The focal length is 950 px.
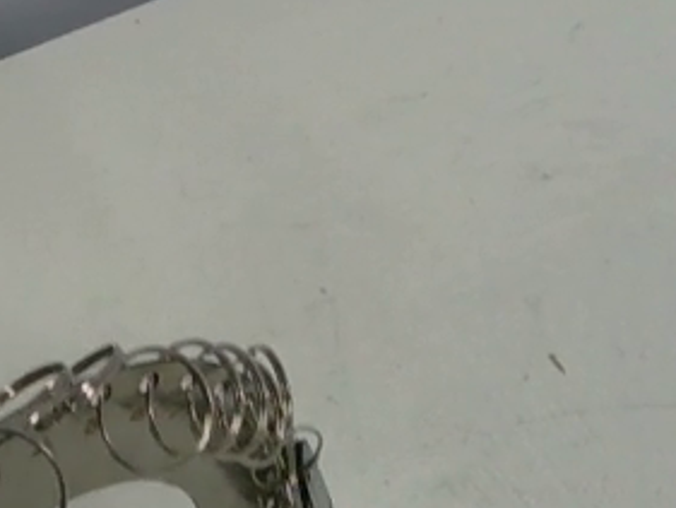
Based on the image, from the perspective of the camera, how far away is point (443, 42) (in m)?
0.597

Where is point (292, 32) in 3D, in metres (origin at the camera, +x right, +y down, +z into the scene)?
(-0.030, -0.144, 0.616)

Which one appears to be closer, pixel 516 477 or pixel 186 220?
pixel 516 477

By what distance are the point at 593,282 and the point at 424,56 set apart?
0.628 feet

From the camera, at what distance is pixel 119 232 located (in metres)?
0.525

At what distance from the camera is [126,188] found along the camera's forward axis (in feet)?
1.785

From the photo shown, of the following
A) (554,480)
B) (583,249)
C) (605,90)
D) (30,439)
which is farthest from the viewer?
(605,90)

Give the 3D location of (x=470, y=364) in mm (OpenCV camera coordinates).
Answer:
(62, 52, 454)

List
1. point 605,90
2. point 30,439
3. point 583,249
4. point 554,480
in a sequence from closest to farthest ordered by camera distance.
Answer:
point 30,439 < point 554,480 < point 583,249 < point 605,90

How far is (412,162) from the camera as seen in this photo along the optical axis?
21.14 inches

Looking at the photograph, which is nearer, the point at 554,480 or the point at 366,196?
the point at 554,480

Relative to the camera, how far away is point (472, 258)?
19.36 inches

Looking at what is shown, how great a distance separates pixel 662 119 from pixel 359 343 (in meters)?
0.218

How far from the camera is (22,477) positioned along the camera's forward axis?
14.8 cm

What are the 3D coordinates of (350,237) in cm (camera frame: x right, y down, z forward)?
(0.6, -0.9, 50.8)

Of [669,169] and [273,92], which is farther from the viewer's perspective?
[273,92]

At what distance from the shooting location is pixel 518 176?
20.60 inches

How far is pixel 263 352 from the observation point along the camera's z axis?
1.525 feet

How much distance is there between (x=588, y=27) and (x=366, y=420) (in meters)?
0.297

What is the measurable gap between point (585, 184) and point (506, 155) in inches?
1.81

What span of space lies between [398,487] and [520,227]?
0.518 ft

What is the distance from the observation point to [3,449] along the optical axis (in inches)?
5.68

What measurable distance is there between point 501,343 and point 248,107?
0.722ft
